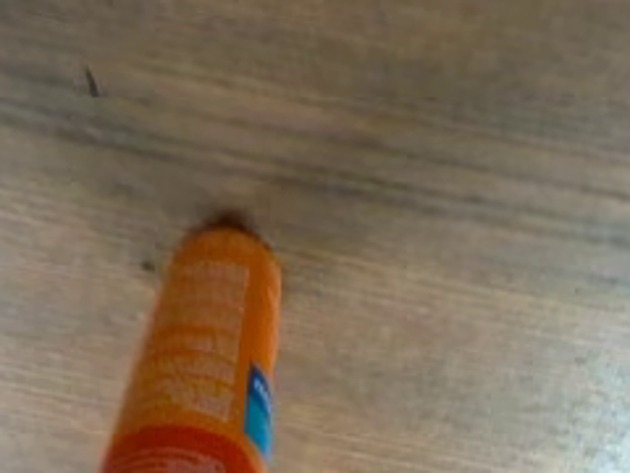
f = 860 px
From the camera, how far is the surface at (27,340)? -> 8.2 inches
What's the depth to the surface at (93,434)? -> 8.7 inches
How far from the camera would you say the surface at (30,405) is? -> 8.5 inches
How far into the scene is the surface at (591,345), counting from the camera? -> 8.2 inches
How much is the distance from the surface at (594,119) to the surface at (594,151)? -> 0.3 inches
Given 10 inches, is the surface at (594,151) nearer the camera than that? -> Yes
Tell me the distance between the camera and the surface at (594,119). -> 7.3 inches
